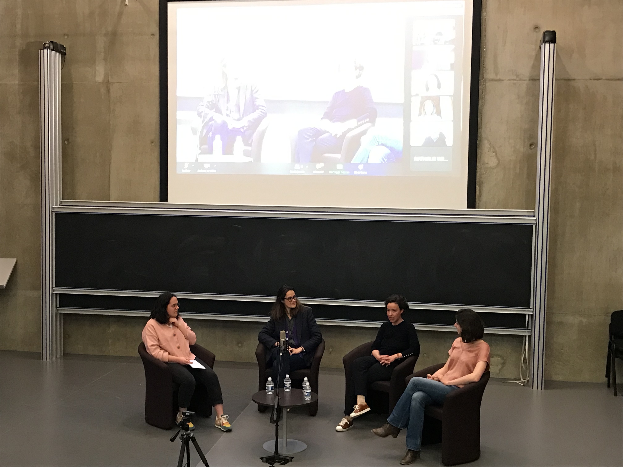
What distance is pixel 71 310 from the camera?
681 centimetres

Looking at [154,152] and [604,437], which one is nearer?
[604,437]

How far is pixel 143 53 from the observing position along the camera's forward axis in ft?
22.2

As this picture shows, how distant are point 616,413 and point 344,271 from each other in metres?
2.66

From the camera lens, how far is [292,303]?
5.32 m

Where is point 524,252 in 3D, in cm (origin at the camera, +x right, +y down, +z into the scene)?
(199, 18, 599)

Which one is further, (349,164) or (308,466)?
(349,164)

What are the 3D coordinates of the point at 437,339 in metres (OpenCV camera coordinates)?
(1.25, 1.06, 6.36)

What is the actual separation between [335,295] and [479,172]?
6.09 feet

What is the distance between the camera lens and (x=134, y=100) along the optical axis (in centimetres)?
680

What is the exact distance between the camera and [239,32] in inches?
260

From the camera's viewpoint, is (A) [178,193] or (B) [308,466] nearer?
(B) [308,466]

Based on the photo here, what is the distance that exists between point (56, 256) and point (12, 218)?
788mm

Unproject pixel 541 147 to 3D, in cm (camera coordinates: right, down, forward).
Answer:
(208, -78, 580)

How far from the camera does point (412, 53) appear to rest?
20.7 ft

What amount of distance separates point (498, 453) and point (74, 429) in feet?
9.96

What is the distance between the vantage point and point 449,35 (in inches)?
245

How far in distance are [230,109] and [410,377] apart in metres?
3.45

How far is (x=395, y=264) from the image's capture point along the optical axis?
20.4 feet

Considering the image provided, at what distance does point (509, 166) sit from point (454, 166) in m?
0.52

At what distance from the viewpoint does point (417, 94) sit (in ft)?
20.7
